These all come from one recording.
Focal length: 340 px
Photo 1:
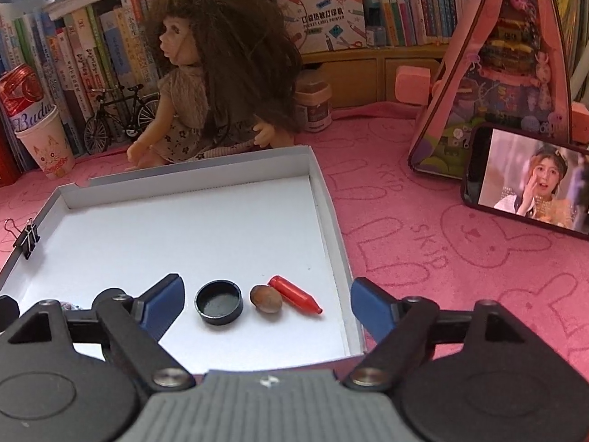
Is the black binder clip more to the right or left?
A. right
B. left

B

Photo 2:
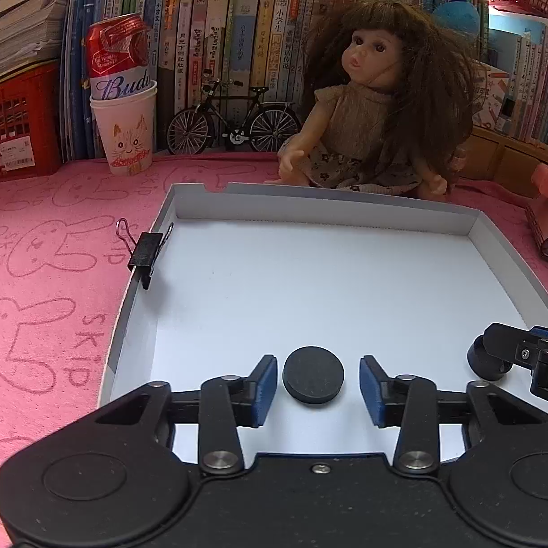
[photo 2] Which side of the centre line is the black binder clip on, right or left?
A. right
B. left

B

